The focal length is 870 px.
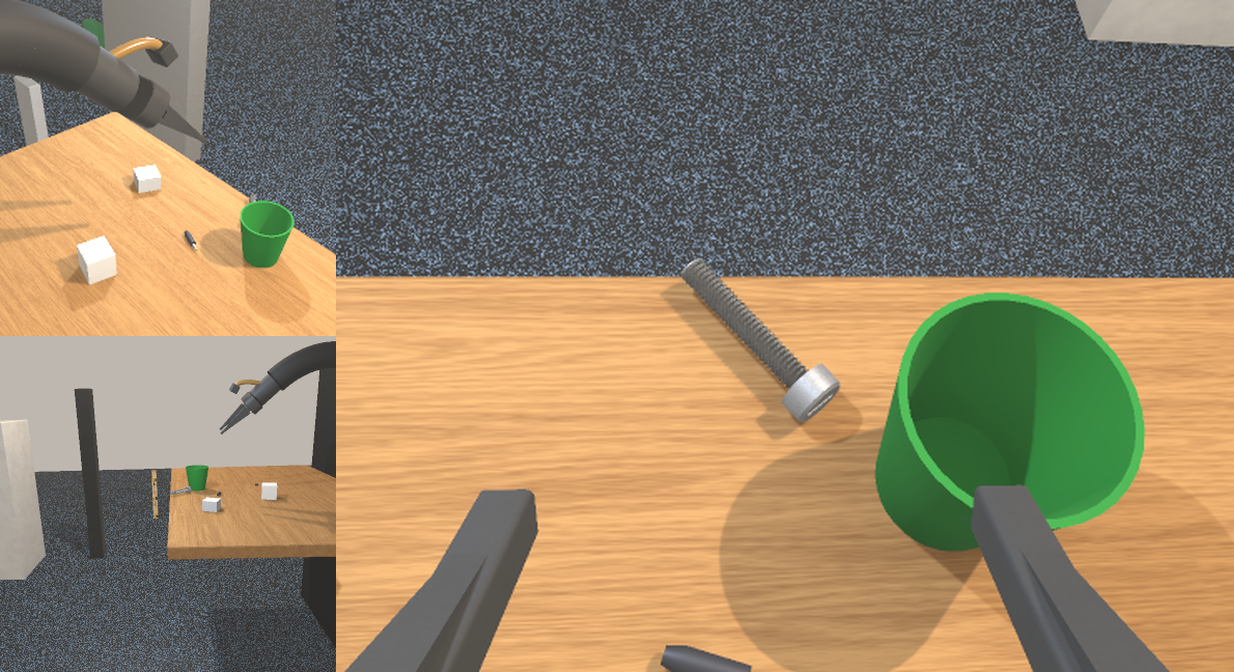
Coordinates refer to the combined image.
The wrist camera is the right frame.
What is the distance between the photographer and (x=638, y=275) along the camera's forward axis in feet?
3.88

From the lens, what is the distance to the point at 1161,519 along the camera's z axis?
35.8 centimetres

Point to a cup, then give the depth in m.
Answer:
(1006, 418), 0.345 m

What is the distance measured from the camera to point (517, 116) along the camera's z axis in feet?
4.19

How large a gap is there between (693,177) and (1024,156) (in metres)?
0.53

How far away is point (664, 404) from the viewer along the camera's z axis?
0.35 meters

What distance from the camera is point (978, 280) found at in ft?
1.31

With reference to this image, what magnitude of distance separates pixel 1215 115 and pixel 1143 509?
4.469 feet

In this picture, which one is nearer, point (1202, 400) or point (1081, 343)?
point (1081, 343)

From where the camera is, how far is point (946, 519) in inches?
11.33

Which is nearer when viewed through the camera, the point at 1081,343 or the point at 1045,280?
the point at 1081,343

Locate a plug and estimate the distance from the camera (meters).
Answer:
(714, 671), 0.295 meters

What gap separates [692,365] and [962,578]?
0.14 m

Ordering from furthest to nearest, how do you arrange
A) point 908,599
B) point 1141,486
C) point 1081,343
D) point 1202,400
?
point 1202,400
point 1141,486
point 908,599
point 1081,343

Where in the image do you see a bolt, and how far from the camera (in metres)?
(767,349), 0.349 metres

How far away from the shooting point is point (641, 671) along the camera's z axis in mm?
301

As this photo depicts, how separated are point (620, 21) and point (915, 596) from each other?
1270 millimetres

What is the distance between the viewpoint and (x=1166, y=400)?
38.4 centimetres

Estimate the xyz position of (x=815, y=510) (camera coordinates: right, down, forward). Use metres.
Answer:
(0.012, 0.068, 0.337)

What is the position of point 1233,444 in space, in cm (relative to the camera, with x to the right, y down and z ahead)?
(19.4, 4.7, 37.9)
